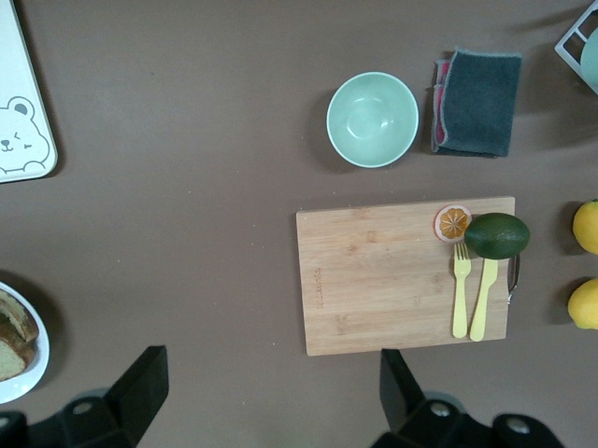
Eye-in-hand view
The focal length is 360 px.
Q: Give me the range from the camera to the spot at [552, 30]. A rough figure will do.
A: 50 cm or so.
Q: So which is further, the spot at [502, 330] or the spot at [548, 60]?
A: It would be the spot at [502, 330].
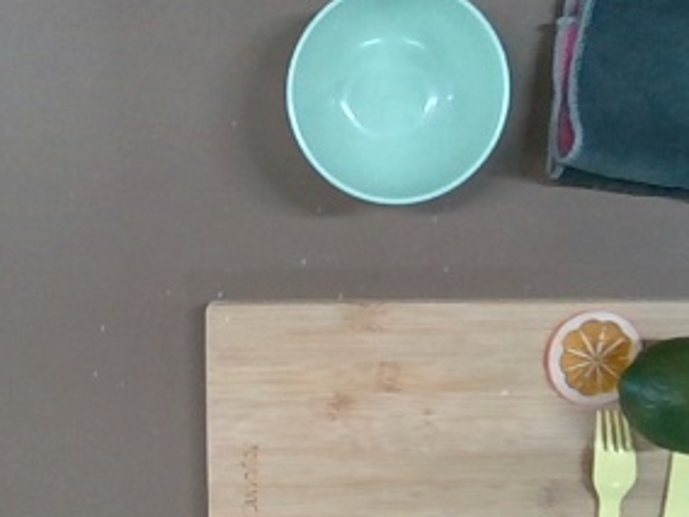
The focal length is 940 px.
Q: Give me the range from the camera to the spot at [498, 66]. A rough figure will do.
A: 52 cm or so.
